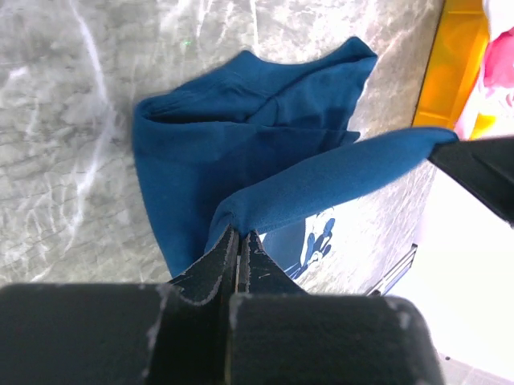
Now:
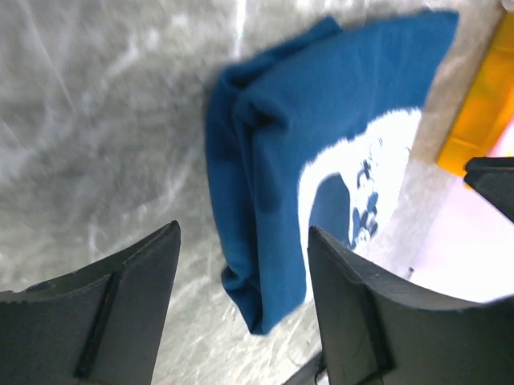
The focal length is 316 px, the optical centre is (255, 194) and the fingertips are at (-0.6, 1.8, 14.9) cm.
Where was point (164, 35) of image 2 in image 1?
[5, 90]
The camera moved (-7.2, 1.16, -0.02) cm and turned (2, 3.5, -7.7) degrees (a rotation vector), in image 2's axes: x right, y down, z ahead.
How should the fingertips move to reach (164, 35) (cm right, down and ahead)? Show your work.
In image 1: (5, 90)
Lens distortion: small
Without the rotation = (5, 90) rotated by (-2, -3.5, 7.7) degrees = (-8, 62)
Disparity in x = -8 - 164 = -172 px
Pixels from centre = -8 - 255 = -263 px
Depth = (focal length × move right - pixels from centre × move ahead) / disparity = (316 × (-7.2) - (-263) × (-0.02)) / (-172) = (-2275.2 - 5.26) / (-172) = -2280.46 / (-172) = 13.3 cm
Right of the camera = (x - centre x) × depth / focal length = (164 - 255) × 13.3 / 316 = -3.8 cm
Down from the camera = (y - centre y) × depth / focal length = (35 - 194) × 13.3 / 316 = -6.7 cm
From the fingertips = (right, down, depth) - fingertips = (-3.8, -6.7, 13.3) - (-0.6, 1.8, 14.9) = (-3.2, -8.5, -1.6) cm
Would the fingertips close on that exact spot? no
